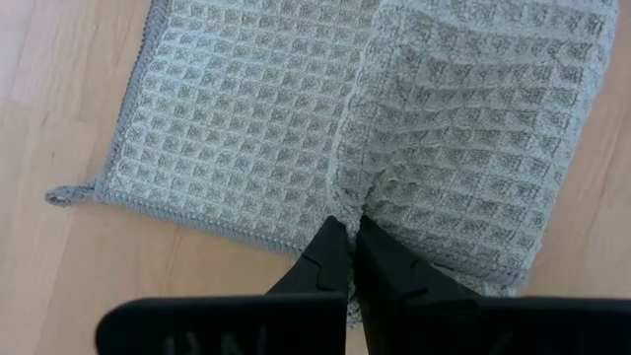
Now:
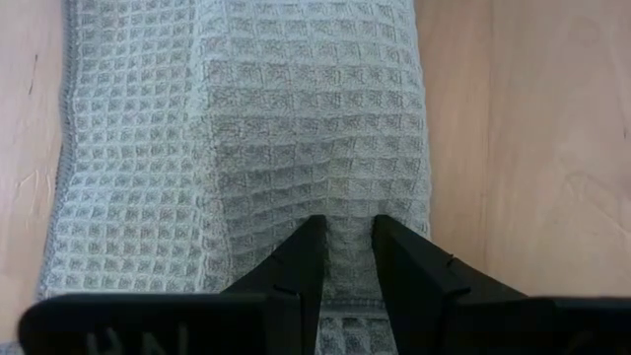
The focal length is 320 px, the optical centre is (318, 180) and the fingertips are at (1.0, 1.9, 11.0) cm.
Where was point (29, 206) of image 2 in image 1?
[108, 52]
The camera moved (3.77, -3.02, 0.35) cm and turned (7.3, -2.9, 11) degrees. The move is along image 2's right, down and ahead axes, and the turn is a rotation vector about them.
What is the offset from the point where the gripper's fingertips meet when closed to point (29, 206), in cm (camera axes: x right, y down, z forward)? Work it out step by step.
In image 1: (108, 52)
Lens distortion: small
Without the rotation = (108, 52) rotated by (-7.3, 2.9, -11) degrees = (121, 138)
Shift in x = 121 - 29 = 92 px
Pixels from centre = 121 - 318 = -197 px
Depth = (focal length · move right - pixels from centre · move ahead) / shift = (320 · 3.77 - (-197) · 0.35) / 92 = (1206.4 - (-68.95)) / 92 = 1275.35 / 92 = 13.9 cm
Right of the camera = (x - centre x) · depth / focal length = (29 - 318) · 13.9 / 320 = -12.6 cm
Down from the camera = (y - centre y) · depth / focal length = (206 - 180) · 13.9 / 320 = 1.1 cm
From the fingertips = (right, down, depth) - fingertips = (-12.6, 1.1, 13.9) - (1.0, 1.9, 11.0) = (-13.6, -0.8, 2.9) cm
If I closed now, would that point be between the fingertips? no
